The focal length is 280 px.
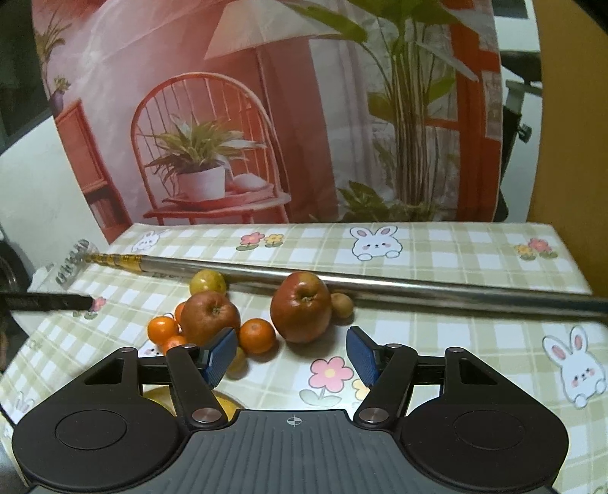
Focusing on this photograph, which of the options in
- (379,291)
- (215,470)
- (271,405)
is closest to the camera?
(215,470)

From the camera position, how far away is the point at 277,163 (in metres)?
0.644

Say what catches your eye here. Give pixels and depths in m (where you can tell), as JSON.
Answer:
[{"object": "large red apple", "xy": [300, 312], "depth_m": 0.265}, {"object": "dark bar", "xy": [45, 301]}, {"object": "long metal telescopic rod", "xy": [380, 283], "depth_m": 0.308}, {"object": "smaller red apple", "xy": [209, 317], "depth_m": 0.278}, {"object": "yellow fruit", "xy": [224, 406]}, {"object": "yellow-green fruit", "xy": [208, 282], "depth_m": 0.351}]

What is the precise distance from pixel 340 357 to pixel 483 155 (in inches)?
22.06

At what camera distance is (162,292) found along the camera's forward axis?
0.427 meters

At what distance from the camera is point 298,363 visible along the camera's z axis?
28.2 centimetres

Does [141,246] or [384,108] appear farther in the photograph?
[141,246]

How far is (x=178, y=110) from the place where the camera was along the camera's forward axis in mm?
586

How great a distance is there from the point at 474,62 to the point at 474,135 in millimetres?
169

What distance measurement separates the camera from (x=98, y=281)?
1.651 feet

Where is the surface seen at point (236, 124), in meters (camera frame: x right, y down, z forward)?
(-0.127, -0.329, 0.590)

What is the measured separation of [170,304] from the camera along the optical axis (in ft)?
1.309

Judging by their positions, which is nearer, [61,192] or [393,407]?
[393,407]

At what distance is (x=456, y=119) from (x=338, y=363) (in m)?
0.546

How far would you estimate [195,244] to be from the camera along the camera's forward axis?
1.695 feet

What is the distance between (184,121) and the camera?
0.605m

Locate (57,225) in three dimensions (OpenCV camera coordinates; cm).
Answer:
(-128.0, -22.9, 115.2)

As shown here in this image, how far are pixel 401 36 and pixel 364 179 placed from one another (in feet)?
1.133
